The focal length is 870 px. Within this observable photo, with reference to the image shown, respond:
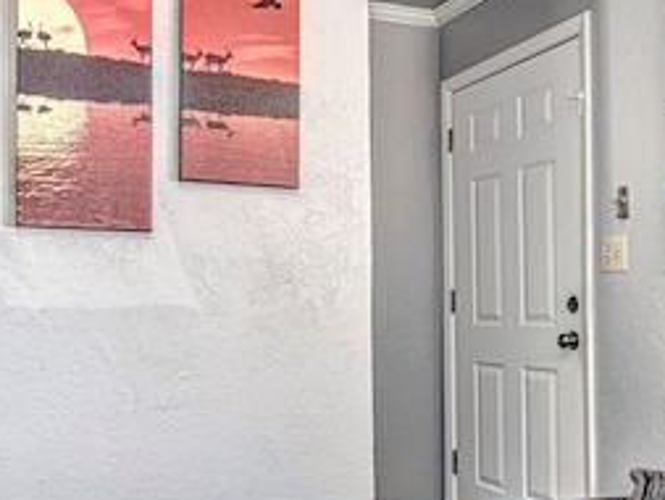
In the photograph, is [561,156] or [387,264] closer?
[561,156]

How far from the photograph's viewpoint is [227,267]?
213 centimetres

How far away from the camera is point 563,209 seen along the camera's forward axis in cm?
325

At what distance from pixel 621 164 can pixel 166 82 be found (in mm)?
1647

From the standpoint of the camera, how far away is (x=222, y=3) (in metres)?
2.15

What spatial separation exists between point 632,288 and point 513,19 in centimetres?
127

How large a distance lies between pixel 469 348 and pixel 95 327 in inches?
85.3

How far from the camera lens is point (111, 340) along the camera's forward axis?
200 cm

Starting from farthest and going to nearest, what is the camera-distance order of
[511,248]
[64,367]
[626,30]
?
1. [511,248]
2. [626,30]
3. [64,367]

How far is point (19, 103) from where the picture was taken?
6.34ft

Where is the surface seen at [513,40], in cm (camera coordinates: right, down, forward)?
(73, -84, 356)

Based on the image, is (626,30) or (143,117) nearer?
(143,117)

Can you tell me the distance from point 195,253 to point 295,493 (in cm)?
66

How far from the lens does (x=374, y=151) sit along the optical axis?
3910 millimetres

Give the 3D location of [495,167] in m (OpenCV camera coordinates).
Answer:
(0.68, -0.34, 3.65)

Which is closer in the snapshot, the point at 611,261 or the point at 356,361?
the point at 356,361

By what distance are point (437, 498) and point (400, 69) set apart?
1976 mm

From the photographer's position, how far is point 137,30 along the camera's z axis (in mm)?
2059

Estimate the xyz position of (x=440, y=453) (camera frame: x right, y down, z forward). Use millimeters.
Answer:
(497, 944, 3952)

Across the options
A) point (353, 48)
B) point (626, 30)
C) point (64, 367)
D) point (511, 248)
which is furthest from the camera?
point (511, 248)

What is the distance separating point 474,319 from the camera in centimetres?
378

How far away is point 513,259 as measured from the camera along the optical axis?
138 inches

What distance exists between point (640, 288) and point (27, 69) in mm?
2010
